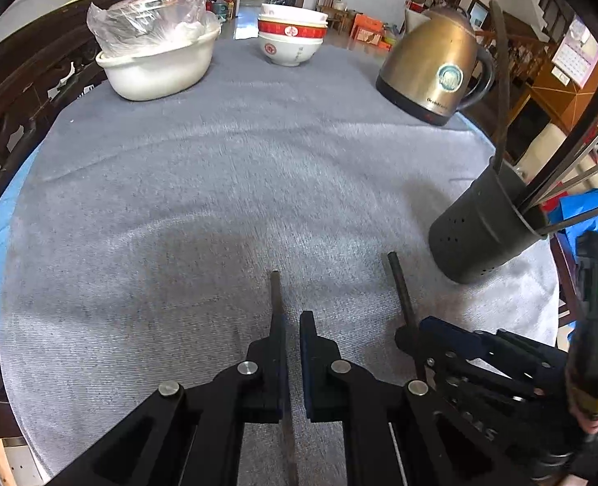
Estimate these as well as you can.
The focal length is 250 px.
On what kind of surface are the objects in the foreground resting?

They are resting on a table covered with a grey cloth.

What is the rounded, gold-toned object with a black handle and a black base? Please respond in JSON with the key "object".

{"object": "kettle"}

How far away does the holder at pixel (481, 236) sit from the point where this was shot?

15.7 cm

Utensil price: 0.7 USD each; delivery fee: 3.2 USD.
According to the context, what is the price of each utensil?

0.7 USD

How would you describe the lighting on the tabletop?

The tabletop is lit brightly enough for the weave of the cloth to be visible.

